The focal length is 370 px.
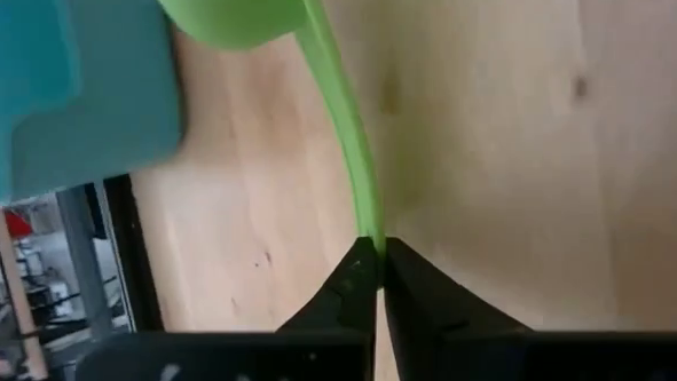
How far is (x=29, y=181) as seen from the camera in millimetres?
162

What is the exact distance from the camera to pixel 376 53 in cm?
11.2

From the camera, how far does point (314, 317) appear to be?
0.06 meters

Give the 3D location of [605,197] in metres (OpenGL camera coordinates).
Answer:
(0.056, -0.001, -0.077)

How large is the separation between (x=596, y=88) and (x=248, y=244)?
14.9cm

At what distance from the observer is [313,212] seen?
0.14m

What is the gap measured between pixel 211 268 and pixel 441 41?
17.1cm

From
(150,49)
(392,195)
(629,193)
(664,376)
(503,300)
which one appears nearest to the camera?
(664,376)

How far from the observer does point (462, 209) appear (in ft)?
0.33

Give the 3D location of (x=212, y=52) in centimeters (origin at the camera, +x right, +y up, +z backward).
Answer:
(-6.0, 6.6, -17.7)

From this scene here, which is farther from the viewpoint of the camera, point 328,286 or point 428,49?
point 428,49

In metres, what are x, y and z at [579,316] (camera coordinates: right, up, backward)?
(0.055, -0.029, -0.083)

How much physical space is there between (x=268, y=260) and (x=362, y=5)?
0.363ft

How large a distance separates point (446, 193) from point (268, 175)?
0.08 m

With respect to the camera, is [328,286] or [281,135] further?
[281,135]

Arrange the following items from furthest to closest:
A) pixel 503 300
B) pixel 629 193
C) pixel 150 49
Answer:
pixel 150 49
pixel 503 300
pixel 629 193

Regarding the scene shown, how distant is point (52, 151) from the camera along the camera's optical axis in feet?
0.53

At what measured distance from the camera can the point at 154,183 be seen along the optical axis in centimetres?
25.1

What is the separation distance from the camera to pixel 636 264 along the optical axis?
7.5 centimetres

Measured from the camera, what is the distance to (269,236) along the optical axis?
0.16 meters

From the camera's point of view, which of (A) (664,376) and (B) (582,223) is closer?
(A) (664,376)

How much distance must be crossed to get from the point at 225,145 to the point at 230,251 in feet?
0.18

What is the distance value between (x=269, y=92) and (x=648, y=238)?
12.9 centimetres
